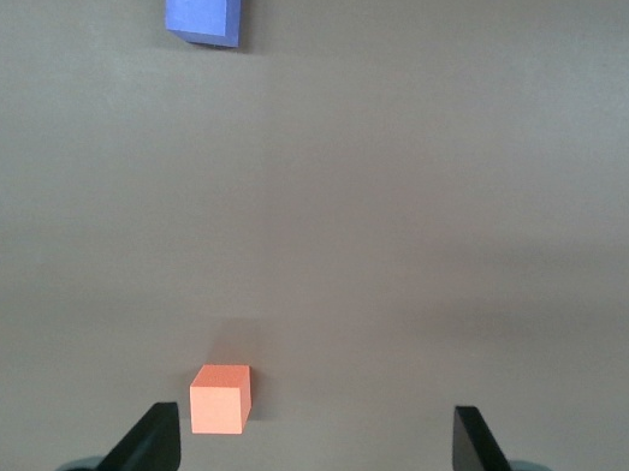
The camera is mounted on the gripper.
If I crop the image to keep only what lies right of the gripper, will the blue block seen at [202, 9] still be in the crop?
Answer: no
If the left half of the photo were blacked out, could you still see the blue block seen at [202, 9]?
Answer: no
